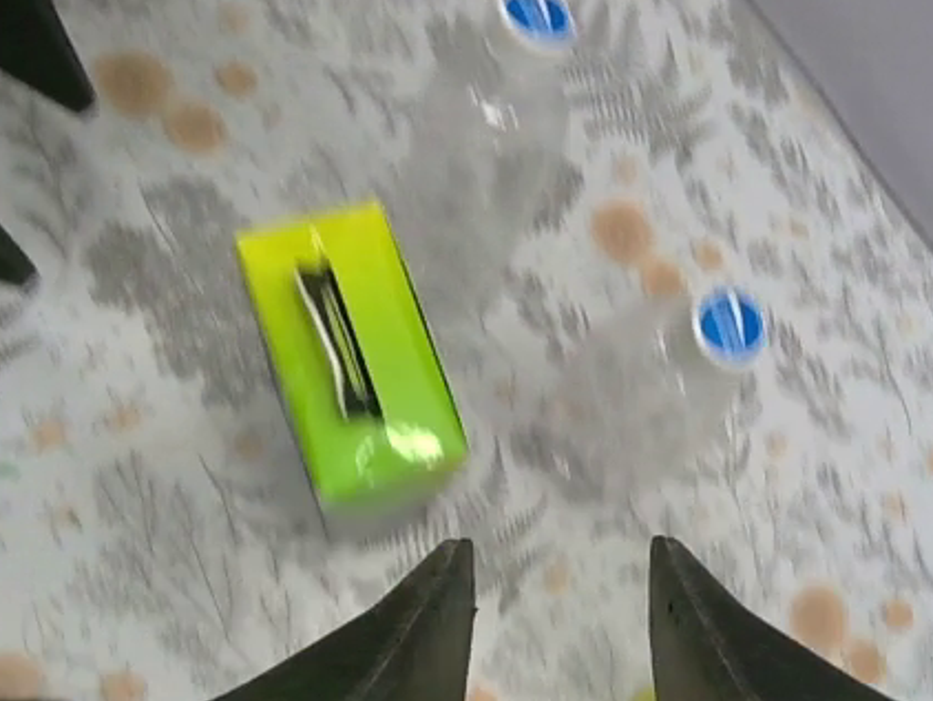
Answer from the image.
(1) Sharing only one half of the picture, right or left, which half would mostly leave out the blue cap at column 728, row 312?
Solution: left
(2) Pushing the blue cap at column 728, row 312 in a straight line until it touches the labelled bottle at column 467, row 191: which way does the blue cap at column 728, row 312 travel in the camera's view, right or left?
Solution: left
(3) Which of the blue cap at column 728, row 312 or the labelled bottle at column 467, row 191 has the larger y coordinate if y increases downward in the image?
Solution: the blue cap
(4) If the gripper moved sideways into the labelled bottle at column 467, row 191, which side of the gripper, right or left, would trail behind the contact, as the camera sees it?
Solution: right
